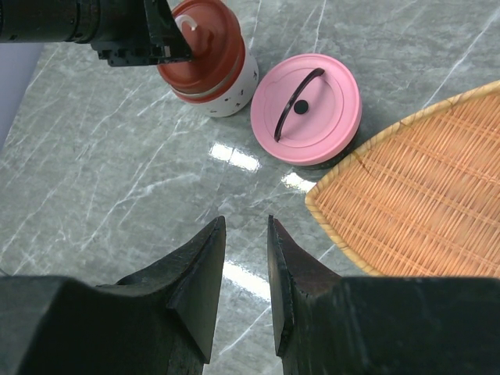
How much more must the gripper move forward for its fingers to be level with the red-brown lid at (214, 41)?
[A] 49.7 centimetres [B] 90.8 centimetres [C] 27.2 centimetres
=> [C]
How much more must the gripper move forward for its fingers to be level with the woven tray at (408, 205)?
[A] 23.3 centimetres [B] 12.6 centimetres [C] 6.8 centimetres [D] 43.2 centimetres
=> [B]
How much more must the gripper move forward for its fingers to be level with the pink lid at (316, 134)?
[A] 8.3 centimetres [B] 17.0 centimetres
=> [B]
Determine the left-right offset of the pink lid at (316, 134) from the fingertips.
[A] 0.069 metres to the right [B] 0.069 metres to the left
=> [A]
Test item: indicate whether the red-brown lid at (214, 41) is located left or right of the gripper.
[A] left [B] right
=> [A]
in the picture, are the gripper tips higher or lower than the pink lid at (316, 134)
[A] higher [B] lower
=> [B]
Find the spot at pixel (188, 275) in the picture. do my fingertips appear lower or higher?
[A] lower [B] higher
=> [B]
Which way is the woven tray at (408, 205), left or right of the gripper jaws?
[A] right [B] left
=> [A]
